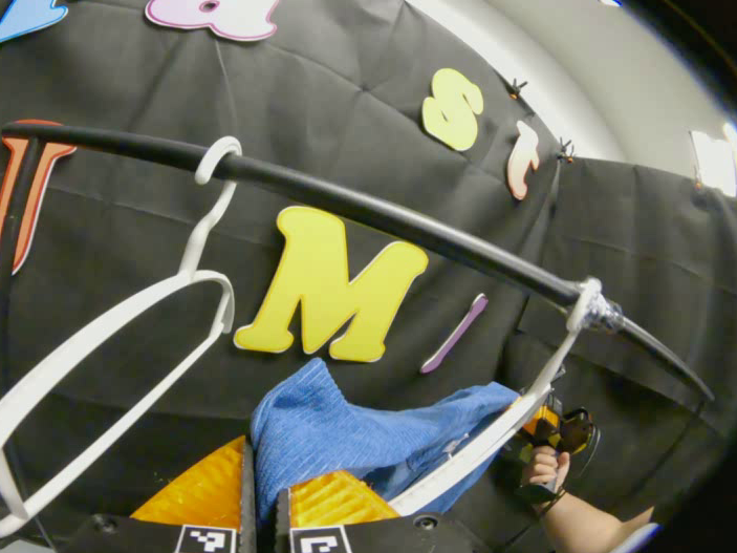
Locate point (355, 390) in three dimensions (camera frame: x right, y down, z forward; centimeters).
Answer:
(-1.7, 28.3, 70.2)

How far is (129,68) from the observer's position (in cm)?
28.1

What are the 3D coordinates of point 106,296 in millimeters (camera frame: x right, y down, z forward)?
(-347, 28, 349)

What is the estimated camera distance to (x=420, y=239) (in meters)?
0.162

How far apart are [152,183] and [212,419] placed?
1.513 ft

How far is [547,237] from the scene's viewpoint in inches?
33.60

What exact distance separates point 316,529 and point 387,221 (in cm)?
14.1

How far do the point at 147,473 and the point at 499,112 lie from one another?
1254mm

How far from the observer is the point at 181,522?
2.31 inches

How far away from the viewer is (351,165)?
53.0cm

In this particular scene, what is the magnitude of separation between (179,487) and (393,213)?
154 millimetres

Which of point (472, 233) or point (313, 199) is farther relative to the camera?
point (472, 233)

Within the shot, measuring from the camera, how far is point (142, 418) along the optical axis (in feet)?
1.367

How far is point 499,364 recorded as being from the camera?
39.90 inches

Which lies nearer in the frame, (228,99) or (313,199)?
(313,199)

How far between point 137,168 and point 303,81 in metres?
0.295

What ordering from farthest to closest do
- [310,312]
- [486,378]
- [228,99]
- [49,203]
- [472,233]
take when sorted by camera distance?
1. [486,378]
2. [472,233]
3. [310,312]
4. [228,99]
5. [49,203]

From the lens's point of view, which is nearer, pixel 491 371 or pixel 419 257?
pixel 419 257

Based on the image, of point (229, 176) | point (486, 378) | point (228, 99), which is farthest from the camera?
point (486, 378)

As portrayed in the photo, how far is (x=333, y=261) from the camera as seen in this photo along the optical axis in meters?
0.539

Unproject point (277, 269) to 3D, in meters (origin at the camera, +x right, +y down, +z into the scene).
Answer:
(-0.136, -0.013, 0.488)

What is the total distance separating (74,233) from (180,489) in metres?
0.418

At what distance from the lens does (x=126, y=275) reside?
36.0cm
